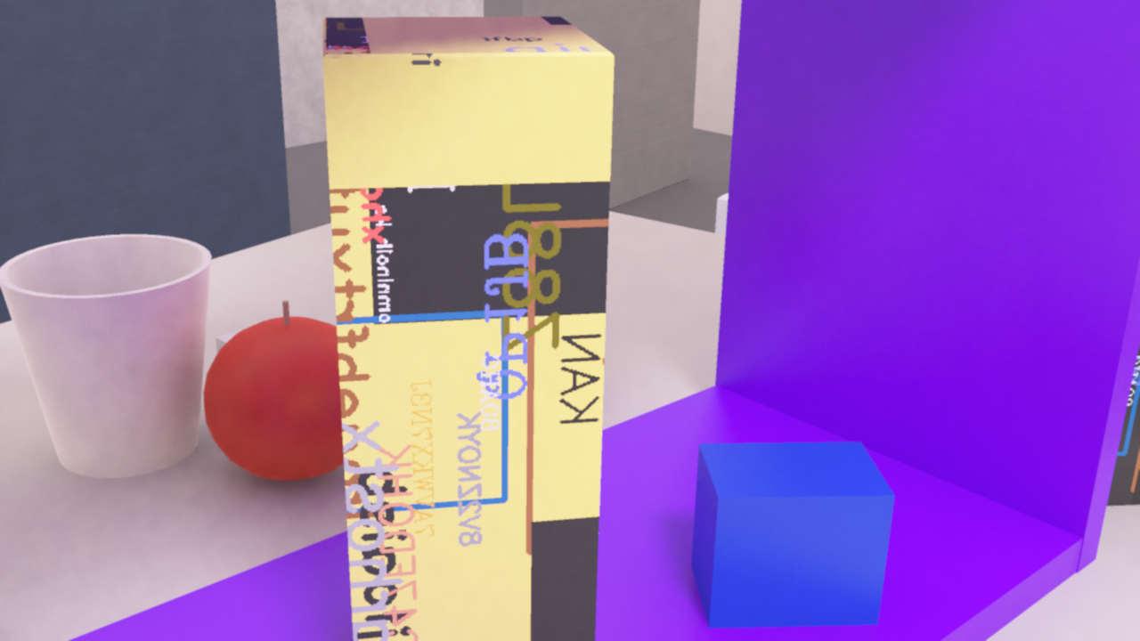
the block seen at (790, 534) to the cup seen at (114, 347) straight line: 10.8 in.
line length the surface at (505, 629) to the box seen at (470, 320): 3.5 in.
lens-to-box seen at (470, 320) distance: 11.5 in.
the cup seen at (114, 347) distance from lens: 19.0 in.
